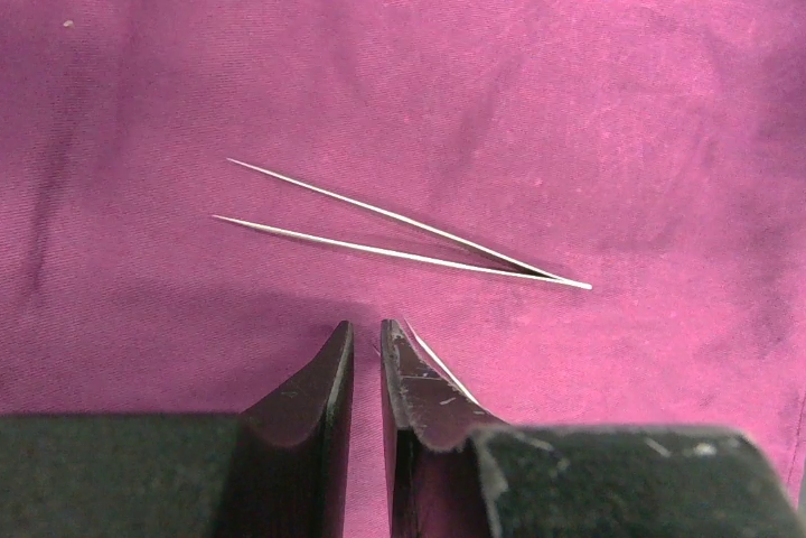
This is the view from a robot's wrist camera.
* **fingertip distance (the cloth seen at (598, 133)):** 12 cm.
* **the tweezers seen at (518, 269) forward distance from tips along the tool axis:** 3 cm.
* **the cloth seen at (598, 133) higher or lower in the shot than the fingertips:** Higher.
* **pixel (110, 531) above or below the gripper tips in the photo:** Below.
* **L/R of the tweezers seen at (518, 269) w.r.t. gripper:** Right.
